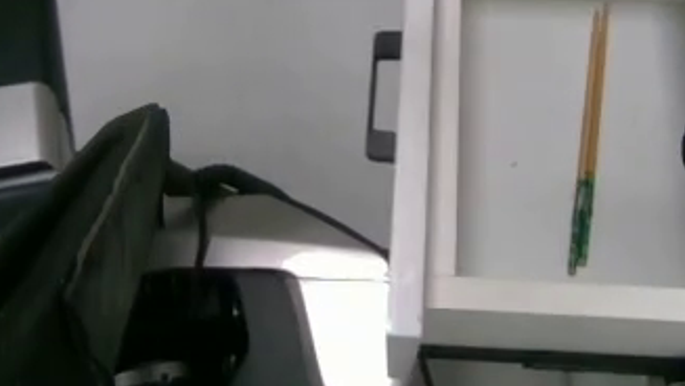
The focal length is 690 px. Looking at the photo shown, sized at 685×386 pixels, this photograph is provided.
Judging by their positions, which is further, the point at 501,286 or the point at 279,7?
the point at 279,7

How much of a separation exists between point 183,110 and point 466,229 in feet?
1.926

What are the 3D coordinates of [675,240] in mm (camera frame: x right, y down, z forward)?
(251, 35, 505)

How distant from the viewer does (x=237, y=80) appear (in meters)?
0.990

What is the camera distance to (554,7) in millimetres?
577

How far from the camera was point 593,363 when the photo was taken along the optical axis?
480 mm

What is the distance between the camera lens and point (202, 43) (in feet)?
3.356

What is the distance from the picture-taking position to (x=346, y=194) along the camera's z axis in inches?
35.45

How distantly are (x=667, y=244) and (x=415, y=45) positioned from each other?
26.6 cm

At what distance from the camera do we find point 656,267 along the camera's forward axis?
1.636 feet

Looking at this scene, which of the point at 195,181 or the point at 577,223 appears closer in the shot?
the point at 577,223

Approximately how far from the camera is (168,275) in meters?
0.688

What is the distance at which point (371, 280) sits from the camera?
2.114 ft

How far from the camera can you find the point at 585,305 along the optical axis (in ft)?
1.223

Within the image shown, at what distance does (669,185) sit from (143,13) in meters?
0.821

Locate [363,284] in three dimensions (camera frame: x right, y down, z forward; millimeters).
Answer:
(20, 83, 642)

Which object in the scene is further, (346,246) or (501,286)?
(346,246)

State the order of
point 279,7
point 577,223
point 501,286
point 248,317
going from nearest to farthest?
point 501,286
point 577,223
point 248,317
point 279,7

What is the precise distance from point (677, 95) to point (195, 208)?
0.459m

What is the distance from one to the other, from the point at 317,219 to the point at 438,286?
0.313m

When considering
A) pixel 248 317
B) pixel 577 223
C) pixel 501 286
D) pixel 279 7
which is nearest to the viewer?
pixel 501 286

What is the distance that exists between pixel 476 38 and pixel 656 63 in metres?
0.154

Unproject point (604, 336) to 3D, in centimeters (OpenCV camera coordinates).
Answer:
(15.8, 8.6, 41.0)
